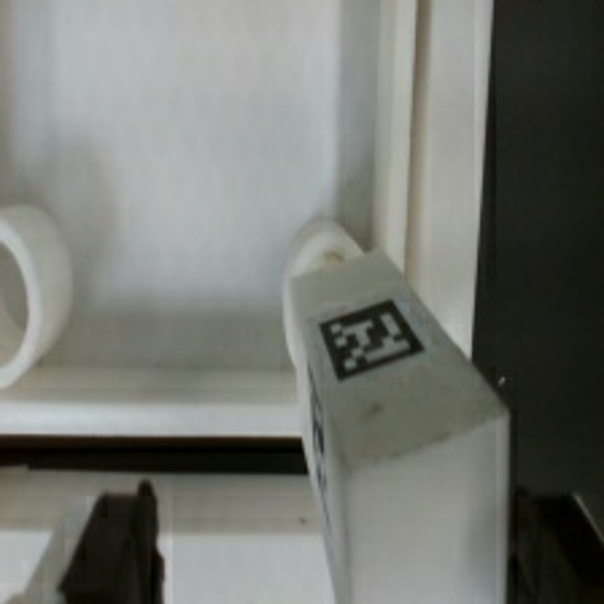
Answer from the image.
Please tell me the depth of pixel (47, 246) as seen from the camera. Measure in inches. 6.0 inches.
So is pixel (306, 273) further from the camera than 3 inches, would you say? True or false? True.
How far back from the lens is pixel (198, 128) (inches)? It's roughly 6.5 inches from the lens.
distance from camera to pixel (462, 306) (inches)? Roughly 6.0 inches from the viewpoint.
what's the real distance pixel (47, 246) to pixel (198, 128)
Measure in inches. They're about 2.3 inches apart.
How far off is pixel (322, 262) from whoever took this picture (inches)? That's 5.8 inches.
